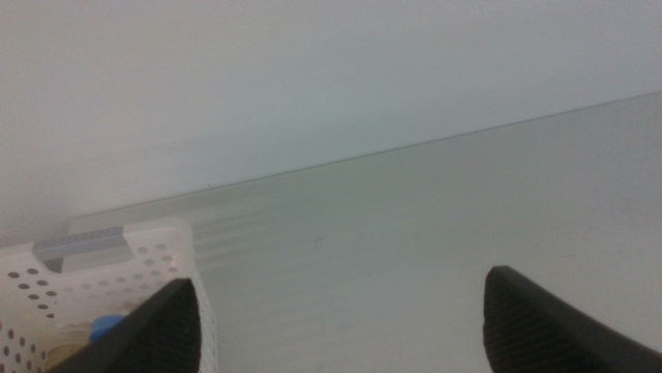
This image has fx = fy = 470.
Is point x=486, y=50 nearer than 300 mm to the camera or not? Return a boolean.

false

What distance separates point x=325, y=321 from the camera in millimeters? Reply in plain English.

Relative to the camera, point x=325, y=321 sits at a depth of 490 mm.

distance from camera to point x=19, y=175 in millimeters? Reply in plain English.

The z-distance from the camera to point x=19, y=175 is 556 mm.

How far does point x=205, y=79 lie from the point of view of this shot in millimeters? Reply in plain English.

In this image, the depth of point x=205, y=79 is roughly 522 mm.

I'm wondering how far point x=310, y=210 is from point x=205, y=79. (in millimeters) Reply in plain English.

The actual distance between point x=205, y=79 and point x=310, y=210 is close to 203 mm.

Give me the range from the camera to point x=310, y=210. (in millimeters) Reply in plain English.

Point x=310, y=210 sits 598 mm from the camera.

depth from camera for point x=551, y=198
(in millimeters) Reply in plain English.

The distance between the lens and point x=551, y=198 is 578 mm.

